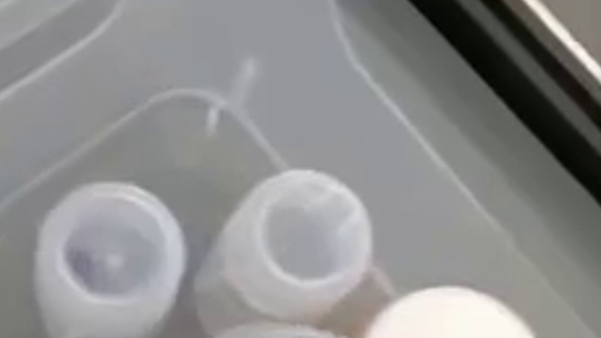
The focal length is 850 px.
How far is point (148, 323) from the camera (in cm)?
19.0
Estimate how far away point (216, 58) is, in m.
0.27
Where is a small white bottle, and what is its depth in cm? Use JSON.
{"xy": [111, 234], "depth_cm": 18.5}
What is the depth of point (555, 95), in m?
0.27
